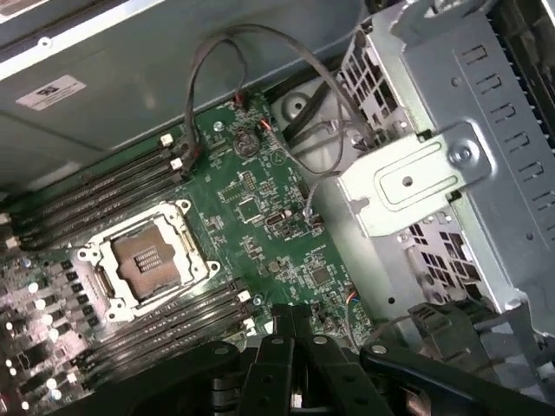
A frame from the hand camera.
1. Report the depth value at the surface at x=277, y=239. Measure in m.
0.281 m.
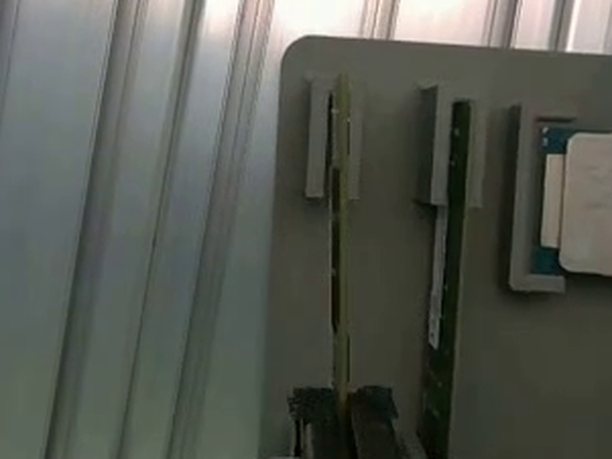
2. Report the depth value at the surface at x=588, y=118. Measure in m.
0.253 m.
